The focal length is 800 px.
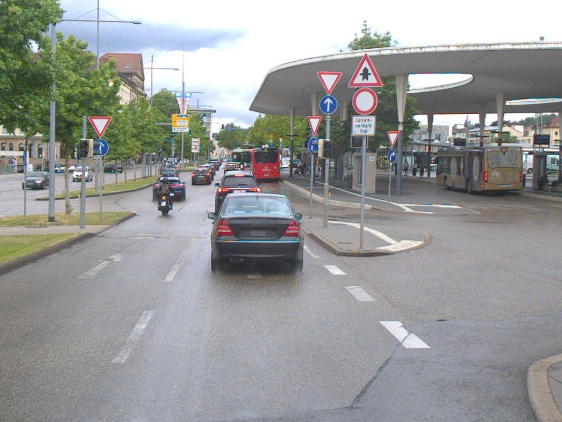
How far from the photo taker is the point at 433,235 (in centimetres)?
2298

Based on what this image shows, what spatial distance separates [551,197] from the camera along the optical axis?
4721cm

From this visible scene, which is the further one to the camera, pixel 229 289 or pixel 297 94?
pixel 297 94

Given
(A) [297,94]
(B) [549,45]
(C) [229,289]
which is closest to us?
(C) [229,289]

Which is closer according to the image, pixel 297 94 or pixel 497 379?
pixel 497 379

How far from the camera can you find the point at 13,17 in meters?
18.1

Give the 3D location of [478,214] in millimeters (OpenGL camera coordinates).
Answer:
(8375, -136, -34138)

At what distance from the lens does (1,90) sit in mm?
19525

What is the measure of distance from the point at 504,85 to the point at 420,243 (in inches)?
1528

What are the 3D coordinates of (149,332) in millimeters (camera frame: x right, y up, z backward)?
(-1432, -1261, -8662)

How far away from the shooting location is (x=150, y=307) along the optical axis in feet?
33.7

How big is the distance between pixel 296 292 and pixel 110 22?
5048 cm

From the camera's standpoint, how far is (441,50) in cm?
4236

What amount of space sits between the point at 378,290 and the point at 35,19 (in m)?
12.1

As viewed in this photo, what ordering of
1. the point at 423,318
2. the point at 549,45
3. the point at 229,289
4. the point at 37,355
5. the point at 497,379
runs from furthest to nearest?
the point at 549,45 > the point at 229,289 > the point at 423,318 > the point at 37,355 > the point at 497,379

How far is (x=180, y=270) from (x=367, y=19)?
1922 inches

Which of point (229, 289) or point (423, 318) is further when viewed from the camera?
point (229, 289)

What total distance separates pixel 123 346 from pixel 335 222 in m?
21.5

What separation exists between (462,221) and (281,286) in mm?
19002

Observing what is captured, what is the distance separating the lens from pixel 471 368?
283 inches

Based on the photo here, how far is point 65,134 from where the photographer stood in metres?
30.6

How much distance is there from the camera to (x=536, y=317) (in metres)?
9.71

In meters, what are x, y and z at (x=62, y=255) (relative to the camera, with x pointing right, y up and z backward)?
(-4.86, -0.94, -17.56)
